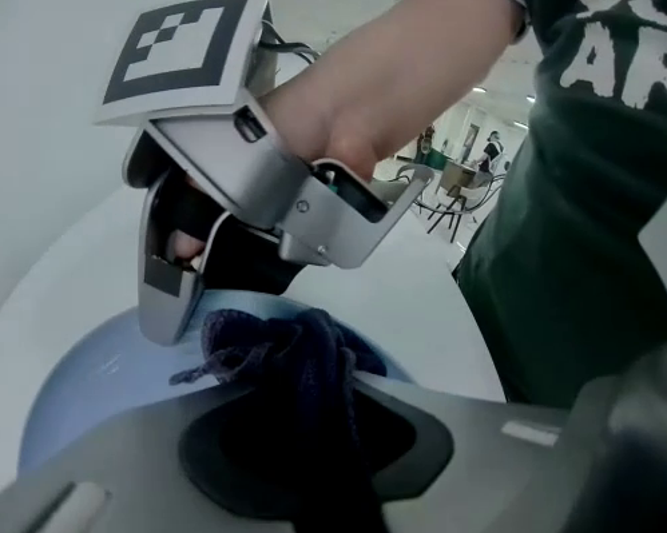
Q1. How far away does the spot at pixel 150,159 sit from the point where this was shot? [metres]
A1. 0.06

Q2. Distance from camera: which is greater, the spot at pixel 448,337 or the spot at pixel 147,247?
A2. spot at pixel 448,337

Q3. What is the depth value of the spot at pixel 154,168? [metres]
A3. 0.07

